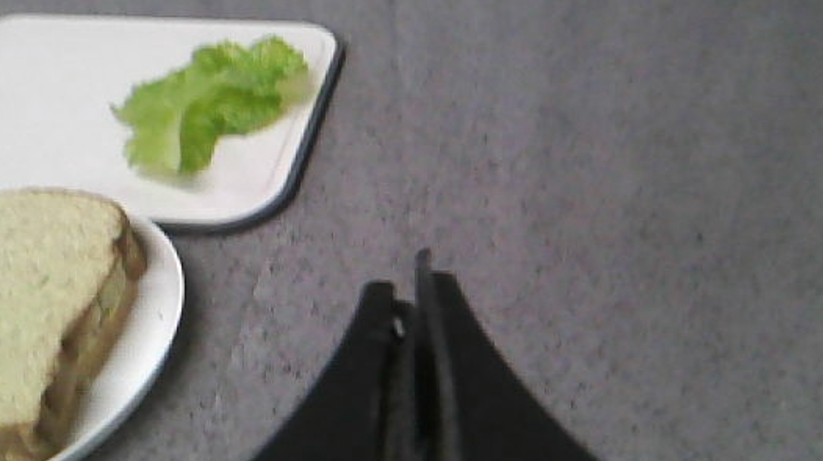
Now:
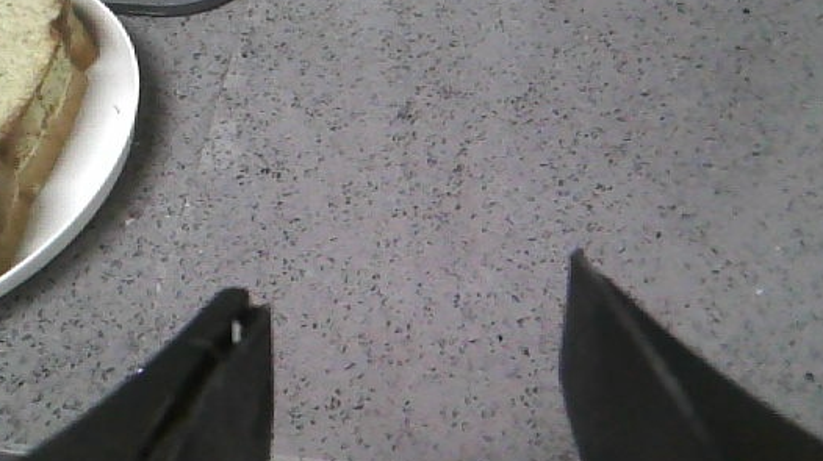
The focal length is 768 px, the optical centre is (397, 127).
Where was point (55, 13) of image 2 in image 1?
[117, 234]
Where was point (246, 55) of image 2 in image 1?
[273, 269]
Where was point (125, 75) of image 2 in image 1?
[170, 286]
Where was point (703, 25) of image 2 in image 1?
[663, 249]
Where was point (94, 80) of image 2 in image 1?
[143, 289]
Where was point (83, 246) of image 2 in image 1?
[124, 435]
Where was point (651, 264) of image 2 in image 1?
[629, 455]
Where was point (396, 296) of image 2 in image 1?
out of view
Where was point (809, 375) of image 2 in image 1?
out of view
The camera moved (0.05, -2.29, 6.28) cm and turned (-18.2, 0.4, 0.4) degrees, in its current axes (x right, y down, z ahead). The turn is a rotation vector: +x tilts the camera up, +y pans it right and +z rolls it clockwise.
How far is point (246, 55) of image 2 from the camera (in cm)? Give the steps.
Match in image 1: (273, 269)
Lens distortion: small
Corrected for the turn = (273, 269) rotated by (18.2, -0.4, -0.4) degrees = (269, 24)
Disparity in y = 24 - 55 = -31 px
Pixels from centre = 24 - 127 = -103 px
Depth = (focal length * move down - pixels from centre * move ahead) / disparity = (768 * (-2.29) - (-103) * 6.28) / (-31) = (-1758.72 - (-646.84)) / (-31) = -1111.88 / (-31) = 35.9 cm
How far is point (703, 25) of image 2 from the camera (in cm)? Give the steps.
Match in image 1: (663, 249)
Lens distortion: small
Corrected for the turn = (663, 249) rotated by (18.2, -0.4, -0.4) degrees = (657, 1)
Disparity in x = 657 - 703 = -46 px
Pixels from centre = 657 - 397 = 260 px
Depth = (focal length * move right - pixels from centre * move ahead) / disparity = (768 * 0.05 - 260 * 6.28) / (-46) = (38.4 - 1632.8) / (-46) = -1594.4 / (-46) = 34.7 cm
